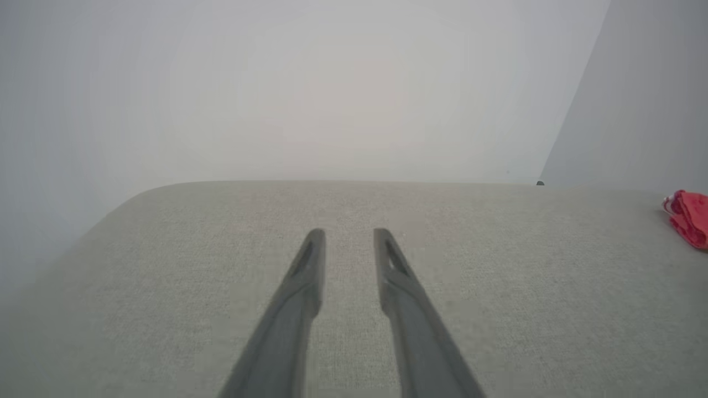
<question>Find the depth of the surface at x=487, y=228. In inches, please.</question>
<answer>13.8</answer>
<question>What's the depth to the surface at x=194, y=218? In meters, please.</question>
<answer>0.371</answer>
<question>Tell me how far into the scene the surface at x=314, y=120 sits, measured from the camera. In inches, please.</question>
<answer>25.7</answer>
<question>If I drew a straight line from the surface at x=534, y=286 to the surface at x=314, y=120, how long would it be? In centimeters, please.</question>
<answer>54.3</answer>
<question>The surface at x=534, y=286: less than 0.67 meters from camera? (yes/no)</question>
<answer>Yes</answer>
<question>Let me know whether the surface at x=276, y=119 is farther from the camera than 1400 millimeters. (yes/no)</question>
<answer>No</answer>
